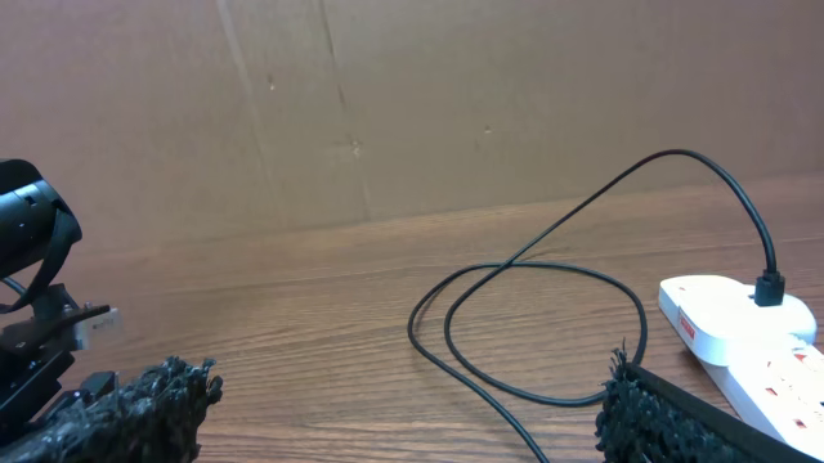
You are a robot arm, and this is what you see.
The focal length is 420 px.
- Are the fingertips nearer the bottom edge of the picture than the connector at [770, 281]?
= yes
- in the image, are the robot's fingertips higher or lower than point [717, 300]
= lower
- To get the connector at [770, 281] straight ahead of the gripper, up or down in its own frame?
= down
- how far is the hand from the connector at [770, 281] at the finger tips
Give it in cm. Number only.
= 28.6
